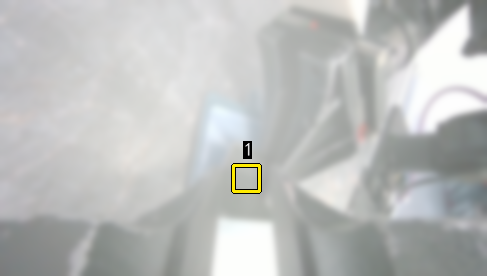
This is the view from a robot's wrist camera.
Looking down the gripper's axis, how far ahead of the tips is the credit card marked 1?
1.1cm.
